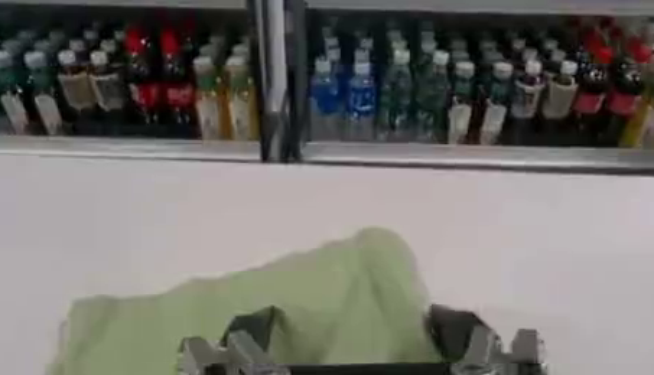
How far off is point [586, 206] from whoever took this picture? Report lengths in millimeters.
around 299 mm

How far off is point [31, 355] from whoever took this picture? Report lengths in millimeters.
around 208 mm

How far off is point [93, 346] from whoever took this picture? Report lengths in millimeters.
around 212 mm

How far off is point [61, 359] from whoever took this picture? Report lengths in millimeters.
around 206 mm

